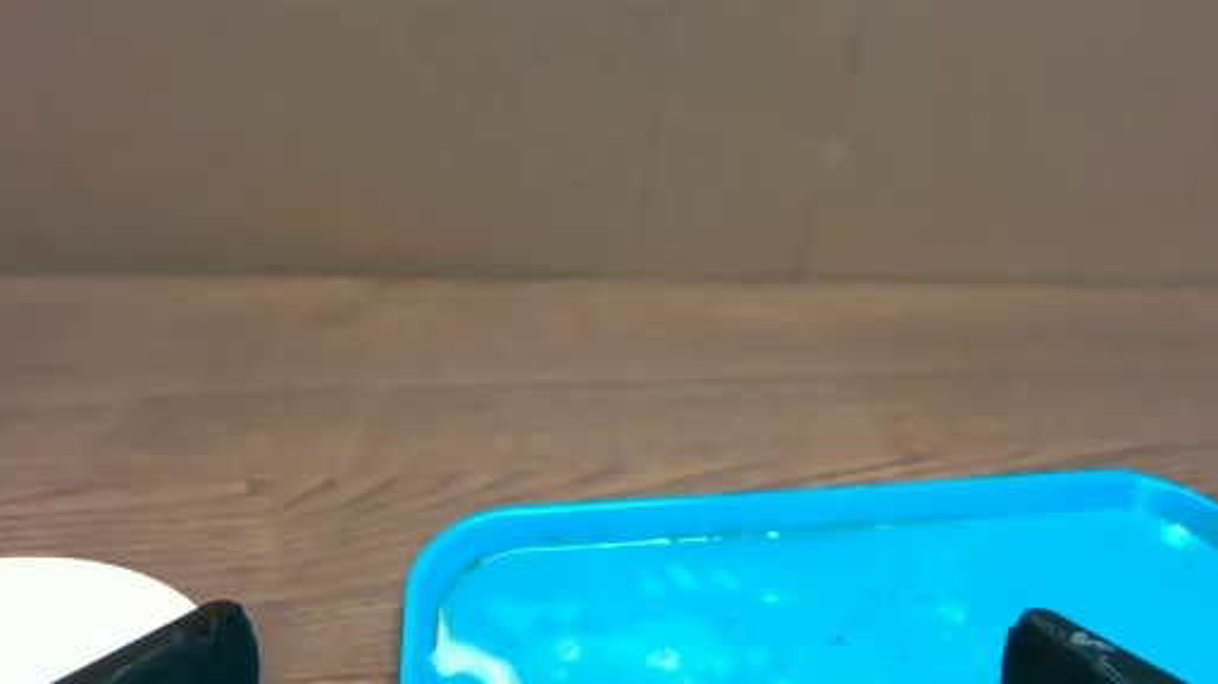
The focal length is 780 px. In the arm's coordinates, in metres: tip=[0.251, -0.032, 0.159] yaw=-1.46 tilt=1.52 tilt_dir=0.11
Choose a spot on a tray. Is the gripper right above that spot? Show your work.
Tray: pixel (730, 644)
Spot straight below the gripper: below the image
Gap right in the image ≈ 0.058 m
Gap up in the image ≈ 0.152 m
Image right, in the arm's axes = (cos(yaw), sin(yaw)) = (cos(-1.46), sin(-1.46)) = (0.111, -0.994)
Image up, in the arm's axes = (-sin(yaw), cos(yaw)) = (0.994, 0.111)
Move = gap right · image right + gap up · image up = 0.058 · (0.111, -0.994) + 0.152 · (0.994, 0.111) = (0.158, -0.041) m
Target = tip + move = (0.251, -0.032) + (0.158, -0.041) = (0.409, -0.073) m
Distance to move = √(0.158² + (-0.041)²) = 0.163 m
Lined up (within 0.02 m)? 0.163 ≥ 0.02, so no
